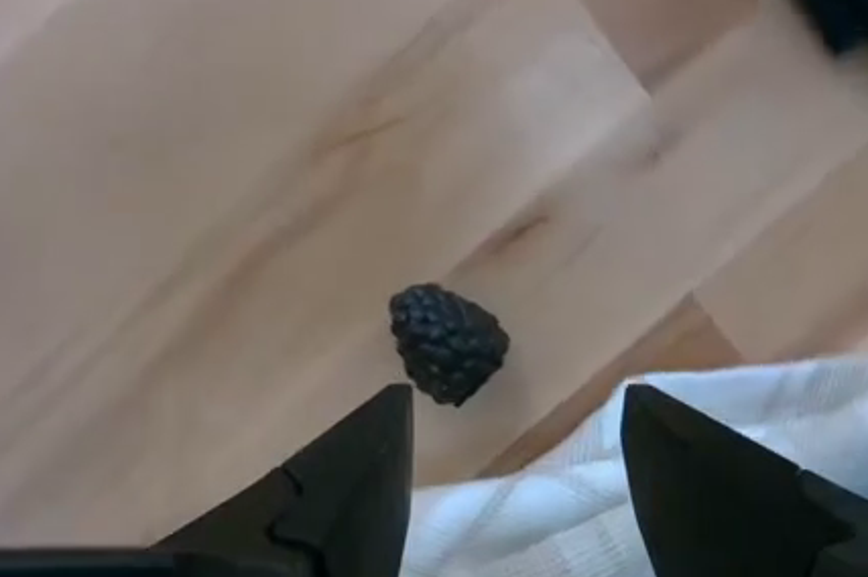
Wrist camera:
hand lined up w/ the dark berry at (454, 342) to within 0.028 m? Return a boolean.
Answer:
true
